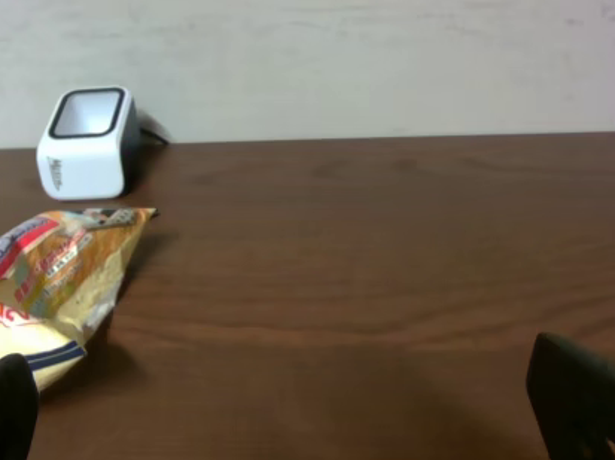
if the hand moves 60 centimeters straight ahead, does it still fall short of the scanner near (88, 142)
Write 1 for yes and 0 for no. 0
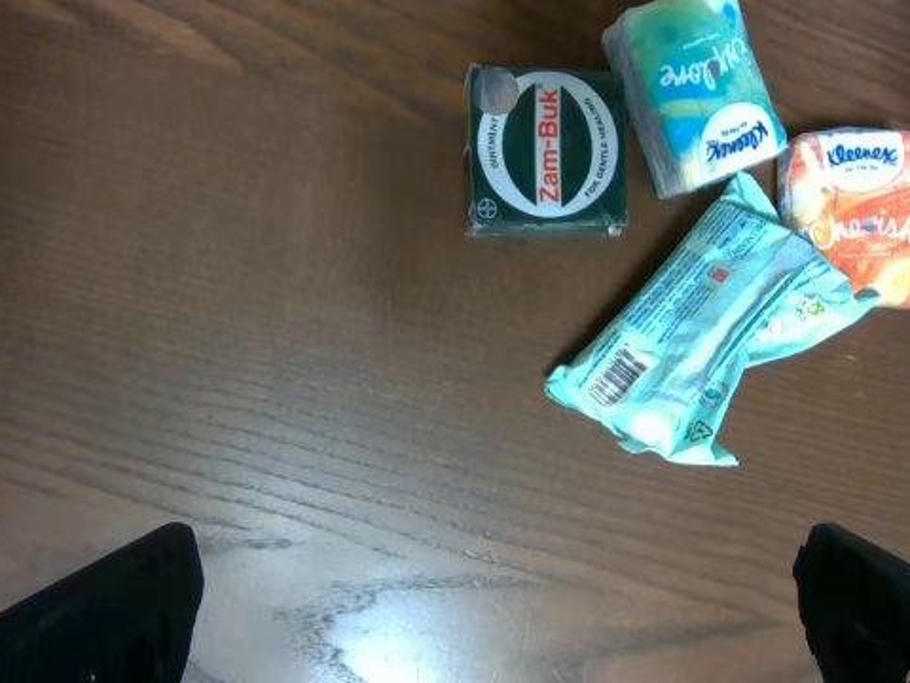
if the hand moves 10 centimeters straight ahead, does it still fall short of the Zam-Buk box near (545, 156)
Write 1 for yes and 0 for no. 1
